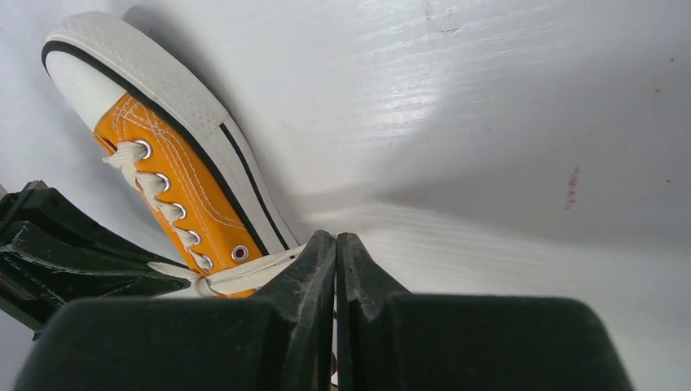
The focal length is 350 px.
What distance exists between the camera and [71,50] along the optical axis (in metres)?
0.150

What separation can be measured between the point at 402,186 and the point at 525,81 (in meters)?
0.065

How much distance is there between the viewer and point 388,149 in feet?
0.488

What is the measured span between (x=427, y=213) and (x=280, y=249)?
0.093 metres

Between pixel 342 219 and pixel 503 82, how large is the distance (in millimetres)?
105

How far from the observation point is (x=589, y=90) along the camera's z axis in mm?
102

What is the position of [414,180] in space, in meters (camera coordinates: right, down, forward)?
(0.031, -0.006, 0.151)

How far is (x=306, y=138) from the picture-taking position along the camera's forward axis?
169mm

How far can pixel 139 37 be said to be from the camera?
0.158m

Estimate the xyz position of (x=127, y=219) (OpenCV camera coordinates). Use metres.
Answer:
(-0.218, 0.026, 0.354)

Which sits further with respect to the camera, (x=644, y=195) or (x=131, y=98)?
(x=131, y=98)

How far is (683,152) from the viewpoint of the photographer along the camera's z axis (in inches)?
3.87

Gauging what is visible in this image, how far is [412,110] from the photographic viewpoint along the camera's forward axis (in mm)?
134

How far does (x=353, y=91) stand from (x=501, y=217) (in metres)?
0.078

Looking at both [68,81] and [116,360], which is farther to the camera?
[68,81]

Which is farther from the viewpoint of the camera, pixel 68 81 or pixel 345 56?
pixel 68 81

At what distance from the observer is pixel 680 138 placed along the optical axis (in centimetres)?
9.7
